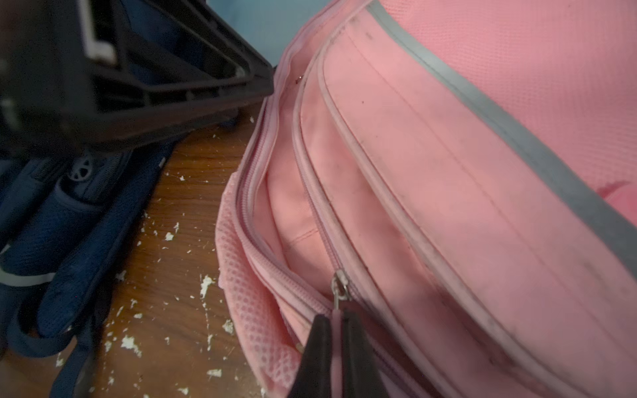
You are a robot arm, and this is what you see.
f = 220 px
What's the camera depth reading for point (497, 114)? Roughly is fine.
4 inches
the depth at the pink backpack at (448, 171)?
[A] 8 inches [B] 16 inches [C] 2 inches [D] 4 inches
D
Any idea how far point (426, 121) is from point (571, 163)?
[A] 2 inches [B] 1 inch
A
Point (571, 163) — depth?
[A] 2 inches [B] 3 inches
B
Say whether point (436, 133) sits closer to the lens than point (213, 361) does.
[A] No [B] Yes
B
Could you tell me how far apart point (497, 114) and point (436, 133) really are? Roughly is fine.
1 inch
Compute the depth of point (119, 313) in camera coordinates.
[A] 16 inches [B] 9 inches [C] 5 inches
B
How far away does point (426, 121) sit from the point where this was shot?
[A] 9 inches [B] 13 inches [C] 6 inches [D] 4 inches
D
